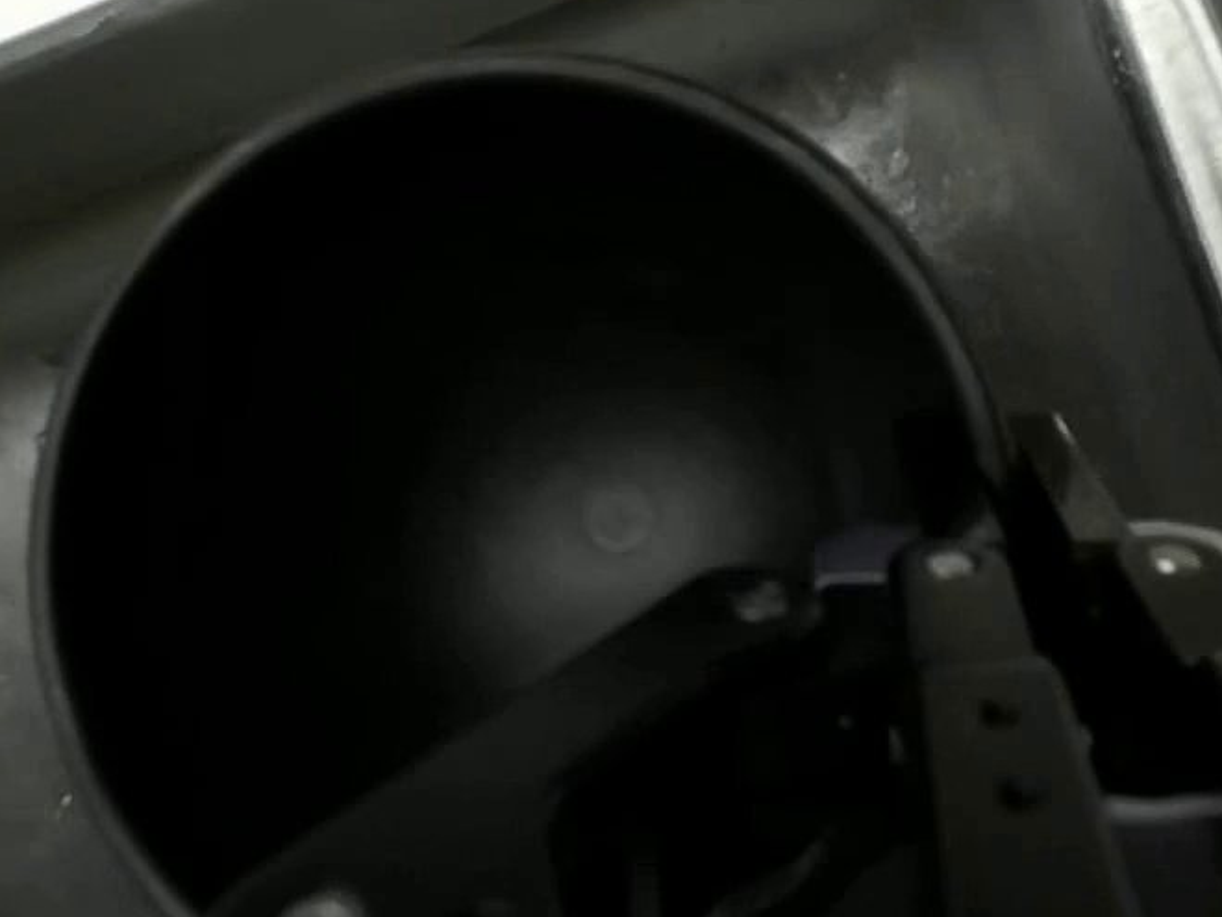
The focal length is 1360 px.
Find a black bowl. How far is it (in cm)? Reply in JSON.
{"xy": [524, 362], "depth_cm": 20.2}
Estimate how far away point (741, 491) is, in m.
0.207
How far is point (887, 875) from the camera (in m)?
0.091
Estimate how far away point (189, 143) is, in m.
0.308
